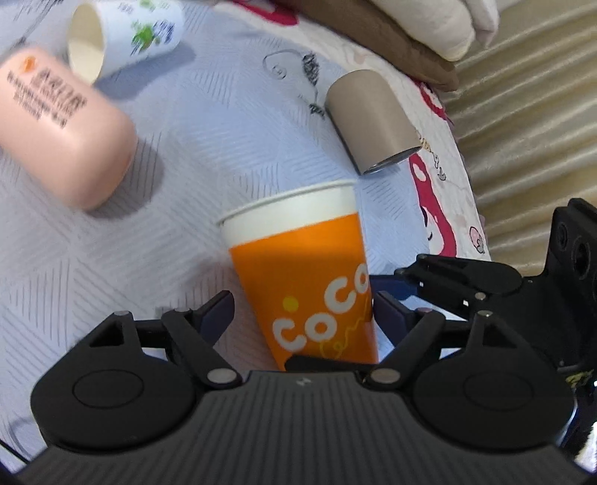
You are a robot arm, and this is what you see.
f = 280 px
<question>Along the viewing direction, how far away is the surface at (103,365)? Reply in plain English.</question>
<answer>From the viewpoint of this photo, the surface at (103,365) is 5.4 cm away.</answer>
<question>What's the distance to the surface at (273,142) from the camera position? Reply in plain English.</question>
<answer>The z-distance from the camera to the surface at (273,142) is 23.9 cm.</answer>
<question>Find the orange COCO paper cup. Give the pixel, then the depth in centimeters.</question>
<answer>(310,276), 13.0 cm</answer>
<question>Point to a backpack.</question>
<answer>This photo doesn't show any backpack.</answer>
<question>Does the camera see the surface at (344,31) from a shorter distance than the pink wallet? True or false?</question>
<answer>I don't see the pink wallet anywhere in the frame.</answer>
